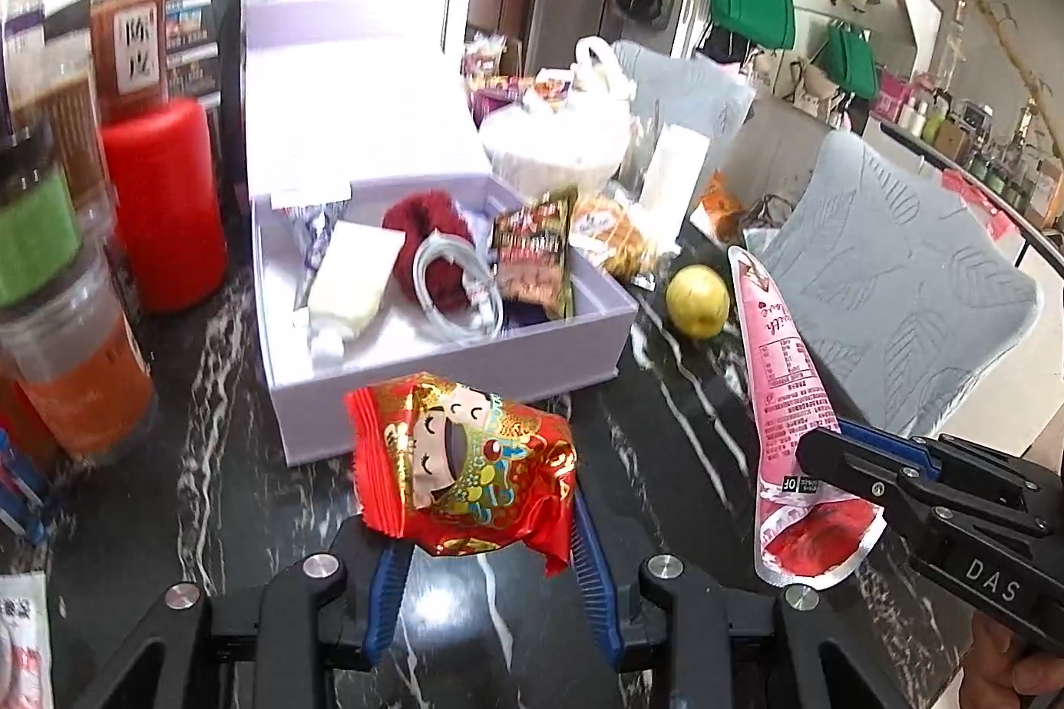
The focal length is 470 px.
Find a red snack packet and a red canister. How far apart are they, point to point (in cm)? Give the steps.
Red snack packet: pixel (457, 470), depth: about 10.3 cm
Red canister: pixel (159, 155), depth: about 23.7 cm
Gap across the image: about 26.4 cm
Depth gap = 23.7 - 10.3 = 13.4 cm
Distance = sqrt(gap across the image^2 + depth gap^2) = sqrt(26.4^2 + 13.4^2) = 29.6 cm
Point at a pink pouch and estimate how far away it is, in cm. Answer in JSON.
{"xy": [816, 532], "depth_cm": 14.1}
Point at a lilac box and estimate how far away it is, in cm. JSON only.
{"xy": [547, 359], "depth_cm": 27.5}
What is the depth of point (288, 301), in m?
0.331
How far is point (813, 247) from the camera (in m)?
0.583
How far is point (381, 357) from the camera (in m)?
0.303
